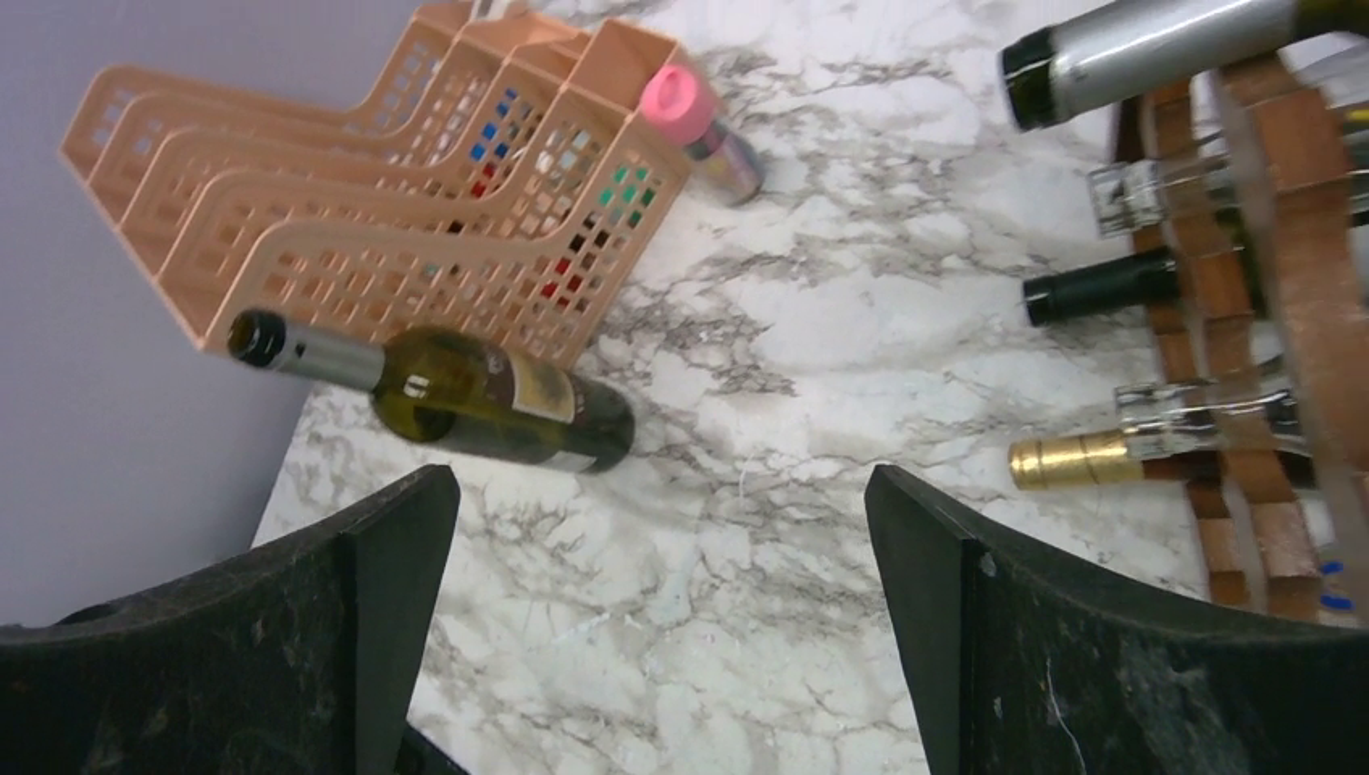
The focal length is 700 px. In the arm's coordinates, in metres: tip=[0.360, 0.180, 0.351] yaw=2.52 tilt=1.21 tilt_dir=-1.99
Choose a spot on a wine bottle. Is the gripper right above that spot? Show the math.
Wine bottle: pixel (1075, 460)
Spot straight below the gripper: (935, 556)
Offset right in the picture ≈ 0.083 m
Offset up in the picture ≈ 0.045 m
Picture right, in the arm's axes = (cos(yaw), sin(yaw)) = (cos(2.52), sin(2.52)) = (-0.813, 0.582)
Picture up, in the arm's axes = (-sin(yaw), cos(yaw)) = (-0.582, -0.813)
Move = offset right * picture right + offset up * picture up = 0.083 * (-0.813, 0.582) + 0.045 * (-0.582, -0.813) = (-0.094, 0.012) m
Target = tip + move = (0.360, 0.180) + (-0.094, 0.012) = (0.266, 0.192) m
Length of the move = sqrt((-0.094)^2 + 0.012^2) = 0.095 m
Lined up (within 0.02 m)? 0.095 >= 0.02, so no
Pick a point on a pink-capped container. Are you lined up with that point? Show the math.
Pink-capped container: pixel (677, 105)
Spot straight below the gripper: (935, 556)
Offset right in the picture ≈ -0.109 m
Offset up in the picture ≈ 0.280 m
Picture right, in the arm's axes = (cos(yaw), sin(yaw)) = (cos(2.52), sin(2.52)) = (-0.813, 0.582)
Picture up, in the arm's axes = (-sin(yaw), cos(yaw)) = (-0.582, -0.813)
Move = offset right * picture right + offset up * picture up = -0.109 * (-0.813, 0.582) + 0.280 * (-0.582, -0.813) = (-0.074, -0.291) m
Target = tip + move = (0.360, 0.180) + (-0.074, -0.291) = (0.286, -0.111) m
Length of the move = sqrt((-0.074)^2 + (-0.291)^2) = 0.300 m
Lined up (within 0.02 m)? 0.300 >= 0.02, so no
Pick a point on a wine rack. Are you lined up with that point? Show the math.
Wine rack: pixel (1281, 125)
Spot straight below the gripper: (935, 556)
Offset right in the picture ≈ 0.136 m
Offset up in the picture ≈ 0.089 m
Picture right, in the arm's axes = (cos(yaw), sin(yaw)) = (cos(2.52), sin(2.52)) = (-0.813, 0.582)
Picture up, in the arm's axes = (-sin(yaw), cos(yaw)) = (-0.582, -0.813)
Move = offset right * picture right + offset up * picture up = 0.136 * (-0.813, 0.582) + 0.089 * (-0.582, -0.813) = (-0.162, 0.007) m
Target = tip + move = (0.360, 0.180) + (-0.162, 0.007) = (0.198, 0.187) m
Length of the move = sqrt((-0.162)^2 + 0.007^2) = 0.162 m
Lined up (within 0.02 m)? 0.162 >= 0.02, so no
